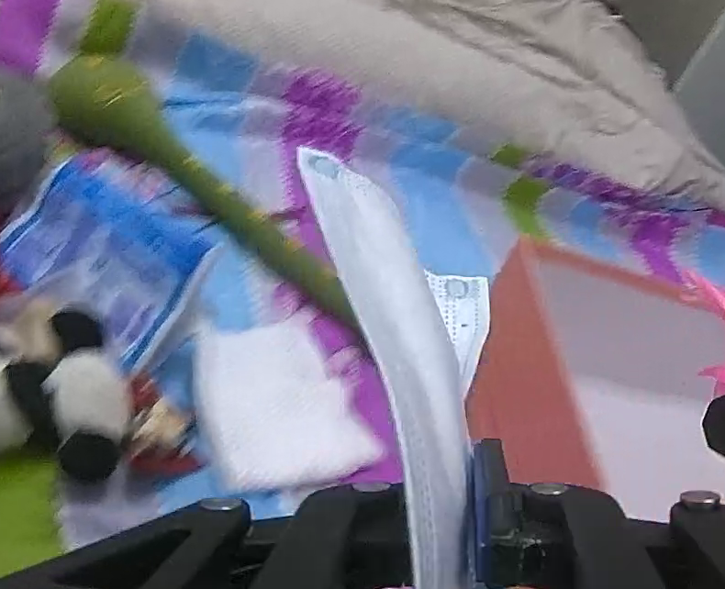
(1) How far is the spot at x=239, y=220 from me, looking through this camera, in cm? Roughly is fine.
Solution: It's 54 cm away.
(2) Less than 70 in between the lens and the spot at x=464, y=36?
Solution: yes
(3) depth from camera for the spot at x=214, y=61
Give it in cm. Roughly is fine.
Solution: 66 cm, roughly.
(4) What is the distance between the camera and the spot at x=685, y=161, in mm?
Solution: About 932 mm.
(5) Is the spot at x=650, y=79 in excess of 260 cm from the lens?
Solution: no
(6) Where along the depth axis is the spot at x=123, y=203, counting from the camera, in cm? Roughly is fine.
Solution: About 41 cm.
